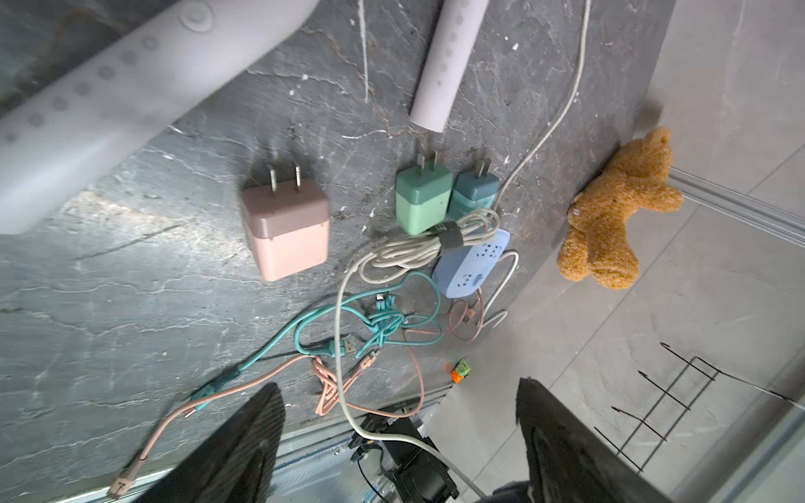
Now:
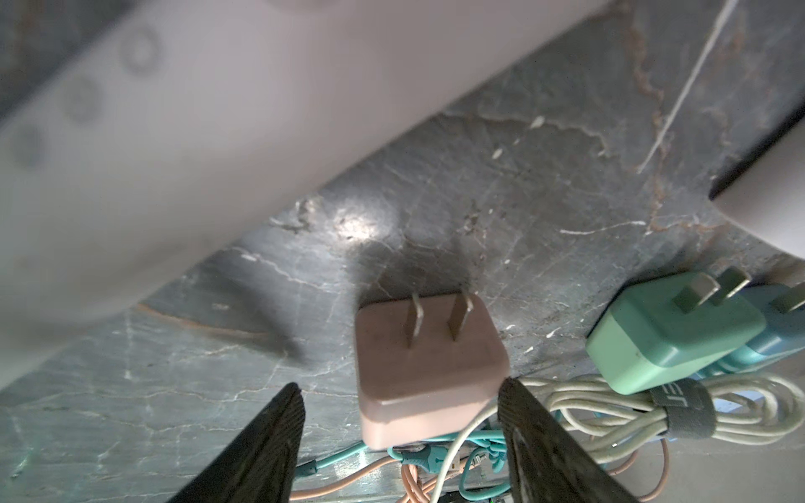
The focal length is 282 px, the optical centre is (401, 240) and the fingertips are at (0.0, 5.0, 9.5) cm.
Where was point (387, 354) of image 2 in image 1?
[262, 202]
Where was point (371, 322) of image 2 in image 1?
[250, 194]
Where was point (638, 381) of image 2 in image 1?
[415, 221]
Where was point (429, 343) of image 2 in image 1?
[285, 195]
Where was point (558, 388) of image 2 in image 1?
[386, 247]
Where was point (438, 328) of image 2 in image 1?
[289, 190]
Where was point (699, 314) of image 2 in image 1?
[425, 174]
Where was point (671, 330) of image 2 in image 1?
[414, 183]
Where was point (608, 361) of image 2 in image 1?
[404, 220]
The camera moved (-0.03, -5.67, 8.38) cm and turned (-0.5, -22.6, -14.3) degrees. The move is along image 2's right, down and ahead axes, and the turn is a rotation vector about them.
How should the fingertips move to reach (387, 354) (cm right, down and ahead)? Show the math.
Same point in image 1: (262, 202)
Lens distortion: small
Without the rotation = (262, 202) rotated by (0.5, 22.6, 14.3) degrees = (394, 186)
Disparity in y = 186 − 354 = -168 px
Pixels from centre = 186 − 240 = -54 px
Depth = (focal length × move down − pixels from centre × move ahead) ÷ disparity = (282 × (-5.67) − (-54) × 8.38) ÷ (-168) = (-1598.94 − (-452.52)) ÷ (-168) = -1146.42 ÷ (-168) = 6.8 cm
Right of the camera ≈ -0.3 cm
Down from the camera ≈ 2.6 cm
From the fingertips = (right, down, depth) − fingertips = (-0.3, 2.6, 6.8) − (0.0, 5.0, 9.5) = (-0.3, -2.4, -2.7) cm
Between the fingers? no
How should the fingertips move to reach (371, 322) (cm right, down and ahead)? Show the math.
Same point in image 1: (250, 194)
Lens distortion: small
Without the rotation = (250, 194) rotated by (0.5, 22.6, 14.3) degrees = (386, 177)
Disparity in y = 177 − 322 = -145 px
Pixels from centre = 177 − 240 = -63 px
Depth = (focal length × move down − pixels from centre × move ahead) ÷ disparity = (282 × (-5.67) − (-63) × 8.38) ÷ (-145) = (-1598.94 − (-527.94)) ÷ (-145) = -1071 ÷ (-145) = 7.4 cm
Right of the camera = (x − centre x) × depth ÷ focal length = (371 − 401) × 7.4 ÷ 282 = -0.8 cm
Down from the camera = (y − centre y) × depth ÷ focal length = (322 − 240) × 7.4 ÷ 282 = 2.2 cm
From the fingertips = (right, down, depth) − fingertips = (-0.8, 2.2, 7.4) − (0.0, 5.0, 9.5) = (-0.8, -2.8, -2.1) cm
Between the fingers? no
